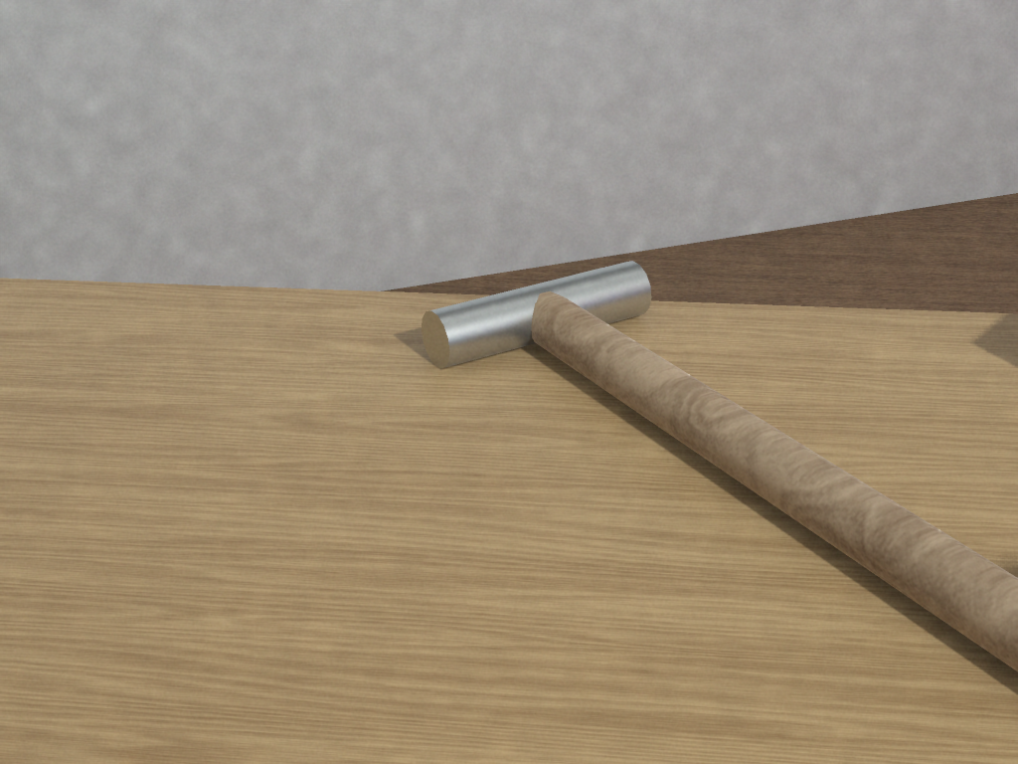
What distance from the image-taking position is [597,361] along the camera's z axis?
0.636m

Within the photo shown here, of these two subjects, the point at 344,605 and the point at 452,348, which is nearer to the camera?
the point at 344,605

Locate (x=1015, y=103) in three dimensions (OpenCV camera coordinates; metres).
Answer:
(1.157, -0.635, 3.391)

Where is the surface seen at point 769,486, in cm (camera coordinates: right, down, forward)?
(9.6, 3.9, 54.9)

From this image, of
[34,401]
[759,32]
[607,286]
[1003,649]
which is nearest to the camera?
[1003,649]

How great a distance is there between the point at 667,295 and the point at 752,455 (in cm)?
244.5

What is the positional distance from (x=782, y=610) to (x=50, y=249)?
8.052ft

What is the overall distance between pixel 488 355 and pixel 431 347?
2.6 cm

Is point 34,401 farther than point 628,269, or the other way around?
point 628,269

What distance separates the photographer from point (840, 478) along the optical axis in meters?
0.531

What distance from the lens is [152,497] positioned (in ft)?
1.884

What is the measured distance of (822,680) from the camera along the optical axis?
46.9cm

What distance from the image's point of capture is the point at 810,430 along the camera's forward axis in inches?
24.27

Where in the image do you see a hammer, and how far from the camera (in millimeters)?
(734,442), 566 millimeters

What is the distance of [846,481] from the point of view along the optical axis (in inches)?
20.83

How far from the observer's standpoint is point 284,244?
2906mm

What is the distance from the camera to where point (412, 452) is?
604mm

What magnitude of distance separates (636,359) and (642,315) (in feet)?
0.338
